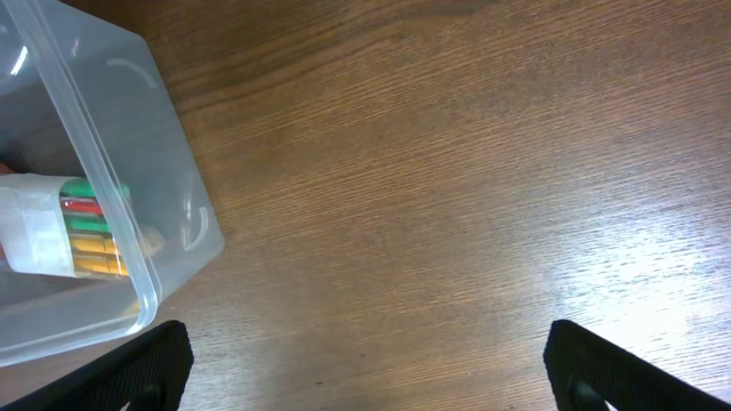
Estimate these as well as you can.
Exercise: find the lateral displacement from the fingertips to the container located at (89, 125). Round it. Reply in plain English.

That's 13 centimetres left.

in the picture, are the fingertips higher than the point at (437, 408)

Yes.

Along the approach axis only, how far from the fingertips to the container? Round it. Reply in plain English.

The container is 10 centimetres ahead.

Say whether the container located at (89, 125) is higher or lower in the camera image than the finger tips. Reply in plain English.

In the camera image, the container located at (89, 125) appears higher than the finger tips.

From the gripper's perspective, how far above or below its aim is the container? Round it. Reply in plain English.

About 3 centimetres up.

